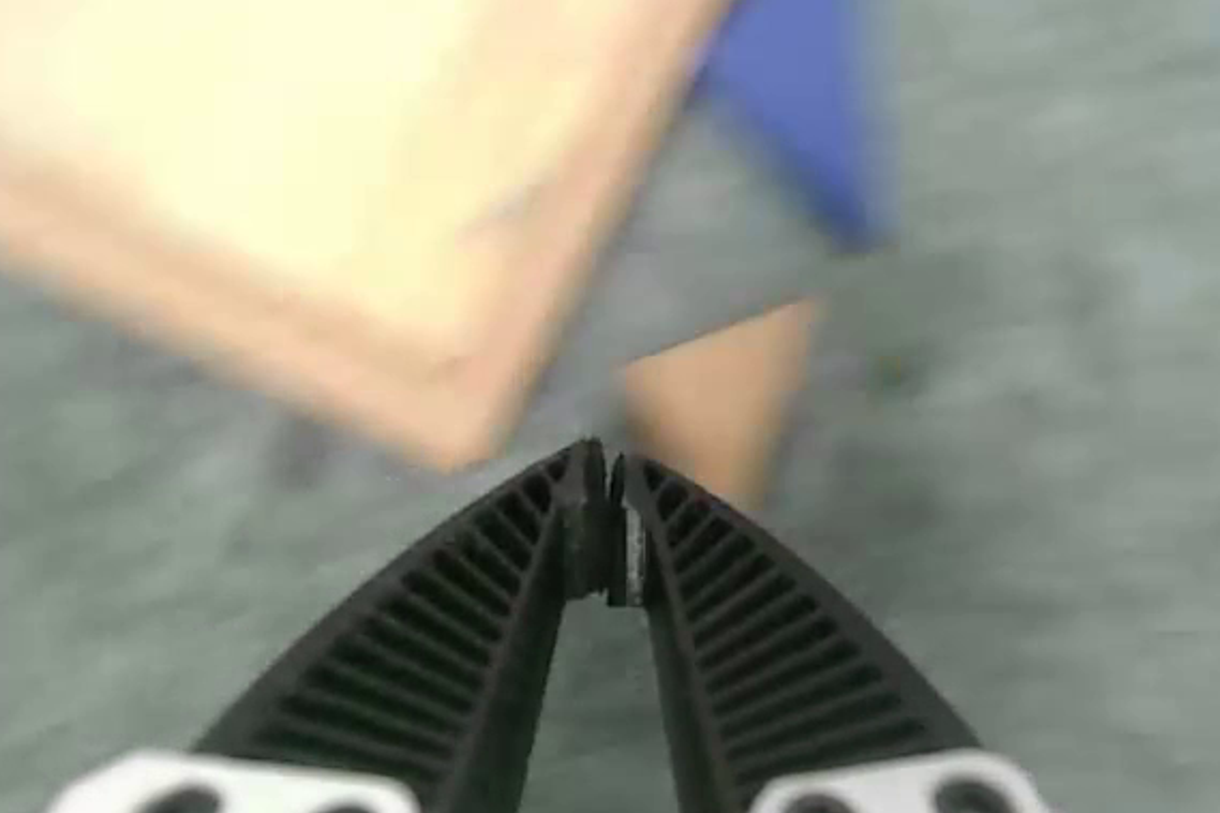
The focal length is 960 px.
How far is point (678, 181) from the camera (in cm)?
16.9
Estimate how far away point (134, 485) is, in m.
0.133
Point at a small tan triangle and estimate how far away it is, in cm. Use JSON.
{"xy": [706, 397], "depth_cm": 15.7}
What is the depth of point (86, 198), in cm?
13.4
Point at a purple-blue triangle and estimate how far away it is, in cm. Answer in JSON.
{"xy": [781, 63], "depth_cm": 17.0}
